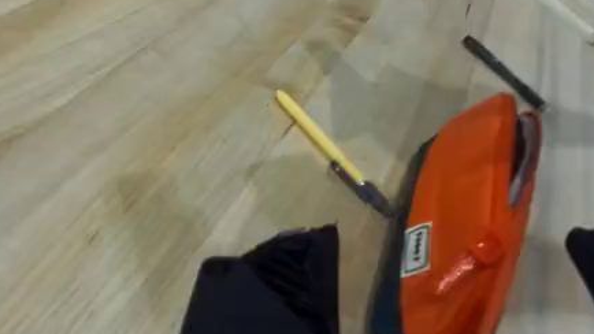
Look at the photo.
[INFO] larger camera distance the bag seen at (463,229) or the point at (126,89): the point at (126,89)
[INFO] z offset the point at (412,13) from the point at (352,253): 277 millimetres
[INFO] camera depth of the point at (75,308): 273 millimetres
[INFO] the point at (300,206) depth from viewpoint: 365 millimetres
